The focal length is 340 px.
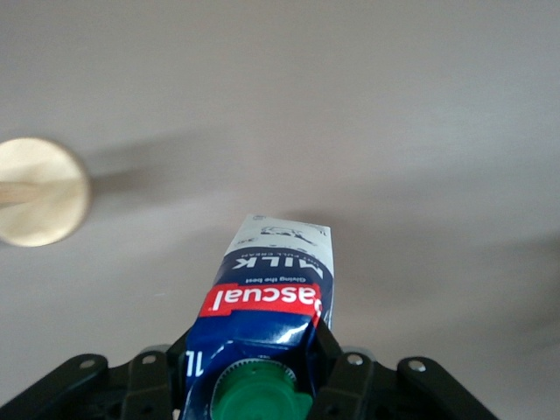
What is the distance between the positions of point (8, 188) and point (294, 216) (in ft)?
0.99

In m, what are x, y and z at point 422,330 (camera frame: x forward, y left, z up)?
(0.414, -0.171, -0.143)

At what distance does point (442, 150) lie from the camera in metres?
0.40

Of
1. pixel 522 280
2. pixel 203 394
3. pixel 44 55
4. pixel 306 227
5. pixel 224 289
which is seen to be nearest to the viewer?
pixel 203 394

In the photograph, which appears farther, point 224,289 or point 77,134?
point 77,134

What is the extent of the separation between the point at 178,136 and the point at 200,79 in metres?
0.07

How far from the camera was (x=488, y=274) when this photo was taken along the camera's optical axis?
16.18 inches

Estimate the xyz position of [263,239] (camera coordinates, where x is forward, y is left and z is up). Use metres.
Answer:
(0.187, 0.010, -0.014)

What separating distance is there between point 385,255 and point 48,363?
16.89 inches

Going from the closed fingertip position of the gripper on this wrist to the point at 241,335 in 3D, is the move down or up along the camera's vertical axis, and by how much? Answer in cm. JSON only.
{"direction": "up", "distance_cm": 1.9}

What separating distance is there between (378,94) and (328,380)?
36.4cm

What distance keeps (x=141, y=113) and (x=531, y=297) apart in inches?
20.44

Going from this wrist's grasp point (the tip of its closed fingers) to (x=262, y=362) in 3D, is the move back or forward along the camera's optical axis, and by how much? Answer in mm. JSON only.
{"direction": "back", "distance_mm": 45}

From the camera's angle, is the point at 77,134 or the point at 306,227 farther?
the point at 77,134

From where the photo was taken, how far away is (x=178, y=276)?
40.5cm

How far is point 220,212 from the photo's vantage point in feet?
1.31

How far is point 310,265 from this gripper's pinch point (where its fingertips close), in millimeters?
44

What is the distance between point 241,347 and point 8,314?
432 millimetres

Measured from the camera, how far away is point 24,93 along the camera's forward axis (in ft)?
1.27

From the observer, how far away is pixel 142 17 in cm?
38.4

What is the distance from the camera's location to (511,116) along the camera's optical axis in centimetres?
39.9

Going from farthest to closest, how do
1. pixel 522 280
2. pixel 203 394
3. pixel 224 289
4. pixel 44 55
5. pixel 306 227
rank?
pixel 522 280 > pixel 44 55 > pixel 306 227 > pixel 224 289 > pixel 203 394

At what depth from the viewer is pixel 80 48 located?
0.39 m

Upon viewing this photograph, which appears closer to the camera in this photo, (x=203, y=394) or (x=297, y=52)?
(x=203, y=394)

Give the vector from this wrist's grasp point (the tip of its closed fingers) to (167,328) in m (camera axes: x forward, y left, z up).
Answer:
(0.244, 0.129, -0.077)

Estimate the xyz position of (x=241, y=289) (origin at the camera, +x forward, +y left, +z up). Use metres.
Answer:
(0.139, 0.017, -0.031)

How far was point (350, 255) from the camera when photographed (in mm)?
407
